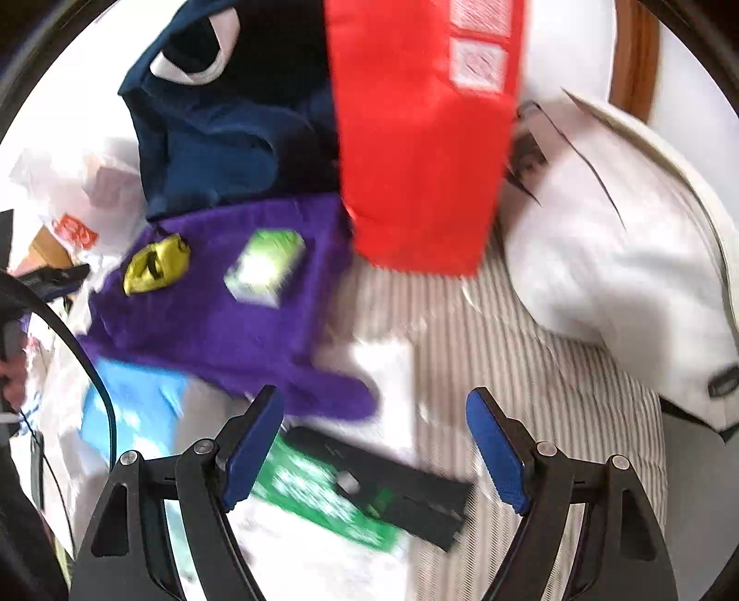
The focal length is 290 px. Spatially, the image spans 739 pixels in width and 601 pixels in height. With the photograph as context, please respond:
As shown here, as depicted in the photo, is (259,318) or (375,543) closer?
(375,543)

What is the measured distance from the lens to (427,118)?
0.133 meters

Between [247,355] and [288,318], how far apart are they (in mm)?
49

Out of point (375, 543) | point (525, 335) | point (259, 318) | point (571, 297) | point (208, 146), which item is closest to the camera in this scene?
point (375, 543)

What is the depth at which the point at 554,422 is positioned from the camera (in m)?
0.173

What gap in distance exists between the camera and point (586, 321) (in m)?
0.170

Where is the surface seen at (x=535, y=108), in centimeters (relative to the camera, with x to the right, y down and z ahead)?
(18.5, -23.8, 22.5)

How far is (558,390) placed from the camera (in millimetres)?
185

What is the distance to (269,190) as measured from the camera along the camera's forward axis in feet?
0.851

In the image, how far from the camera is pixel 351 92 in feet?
0.430

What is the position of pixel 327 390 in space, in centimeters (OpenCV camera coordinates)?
(-3.1, 4.9, 17.9)

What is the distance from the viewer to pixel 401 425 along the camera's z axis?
18.5cm

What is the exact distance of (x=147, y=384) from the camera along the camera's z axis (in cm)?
15.6

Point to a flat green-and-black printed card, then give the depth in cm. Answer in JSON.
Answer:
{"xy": [360, 490], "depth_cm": 16.0}

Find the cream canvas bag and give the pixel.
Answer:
[624,259]

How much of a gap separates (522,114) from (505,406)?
0.316 m

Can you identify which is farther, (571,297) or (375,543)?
(571,297)

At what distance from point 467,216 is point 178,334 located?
291 millimetres

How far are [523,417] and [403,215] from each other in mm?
173
